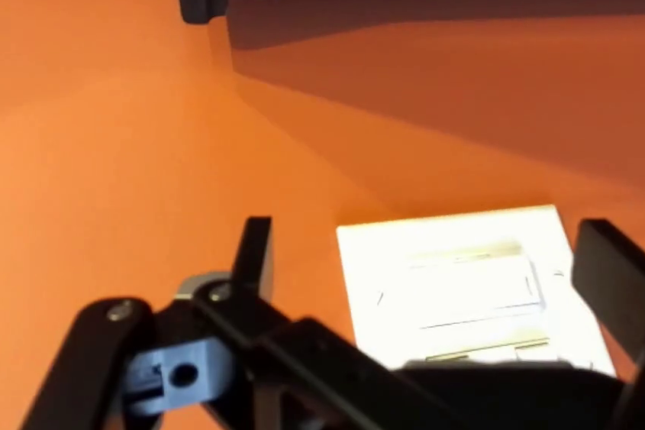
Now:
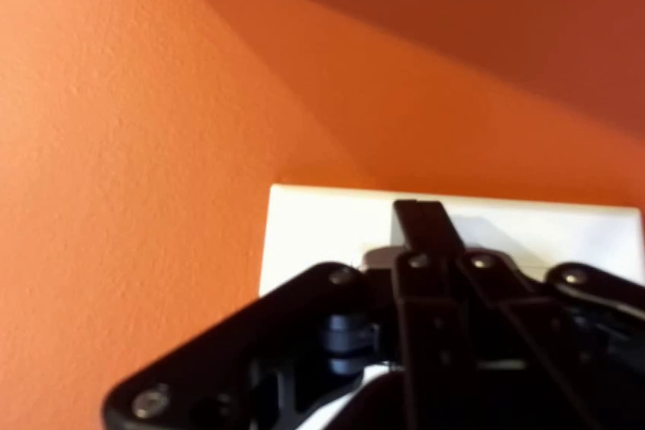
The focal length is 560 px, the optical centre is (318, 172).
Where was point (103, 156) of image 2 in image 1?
[212, 229]
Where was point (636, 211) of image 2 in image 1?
[553, 206]
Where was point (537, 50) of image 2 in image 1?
[474, 115]
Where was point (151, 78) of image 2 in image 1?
[230, 168]
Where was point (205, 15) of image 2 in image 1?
[255, 119]
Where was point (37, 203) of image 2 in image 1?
[173, 271]
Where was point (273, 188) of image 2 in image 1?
[339, 228]
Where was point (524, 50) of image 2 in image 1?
[466, 116]
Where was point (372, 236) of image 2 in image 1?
[409, 249]
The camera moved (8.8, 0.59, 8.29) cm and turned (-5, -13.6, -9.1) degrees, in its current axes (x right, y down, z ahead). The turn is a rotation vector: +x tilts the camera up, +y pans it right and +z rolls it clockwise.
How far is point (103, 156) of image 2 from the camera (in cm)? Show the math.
Same point in image 1: (212, 229)
Lens distortion: small
Corrected for the turn = (212, 229) rotated by (5, 13.6, 9.1) degrees = (342, 173)
Disparity in x = 342 - 103 = 239 px
Pixels from centre = 342 - 318 = 24 px
Depth = (focal length * move right - pixels from centre * move ahead) / disparity = (560 * 8.8 - 24 * 8.29) / 239 = (4928 - 198.96) / 239 = 4729.04 / 239 = 19.8 cm
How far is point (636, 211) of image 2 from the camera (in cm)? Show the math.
Same point in image 1: (553, 206)
Lens distortion: small
Corrected for the turn = (553, 206) rotated by (5, 13.6, 9.1) degrees = (722, 212)
Disparity in x = 722 - 636 = 86 px
Pixels from centre = 722 - 318 = 404 px
Depth = (focal length * move right - pixels from centre * move ahead) / disparity = (560 * 8.8 - 404 * 8.29) / 86 = (4928 - 3349.16) / 86 = 1578.84 / 86 = 18.4 cm
